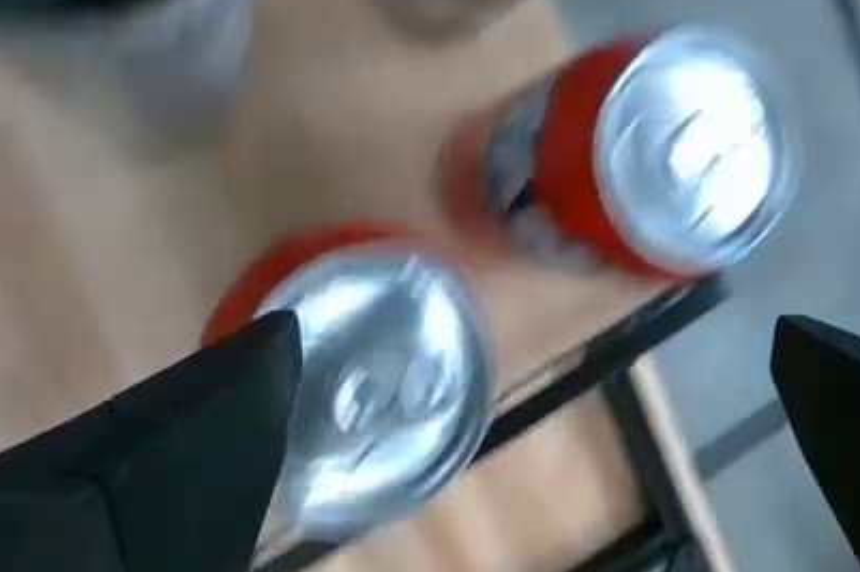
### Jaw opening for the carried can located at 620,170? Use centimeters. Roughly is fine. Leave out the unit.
5

